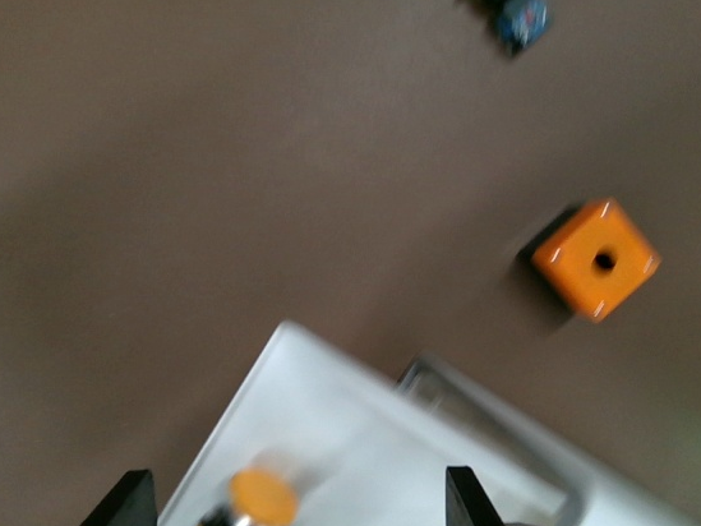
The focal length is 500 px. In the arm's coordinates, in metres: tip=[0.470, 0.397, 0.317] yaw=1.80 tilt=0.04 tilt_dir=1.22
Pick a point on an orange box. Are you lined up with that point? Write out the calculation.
Orange box: at (595, 259)
Spot straight below the gripper: (307, 311)
Gap right in the picture ≈ 0.260 m
Gap up in the picture ≈ 0.049 m
Picture right, in the arm's axes = (cos(yaw), sin(yaw)) = (cos(1.80), sin(1.80)) = (-0.227, 0.974)
Picture up, in the arm's axes = (-sin(yaw), cos(yaw)) = (-0.974, -0.227)
Move = gap right × picture right + gap up × picture up = 0.260 × (-0.227, 0.974) + 0.049 × (-0.974, -0.227) = (-0.107, 0.242) m
Goal = tip + move = (0.470, 0.397) + (-0.107, 0.242) = (0.363, 0.639) m
Distance to move = √((-0.107)² + 0.242²) = 0.265 m
Lined up (within 0.02 m)? 0.265 ≥ 0.02, so no
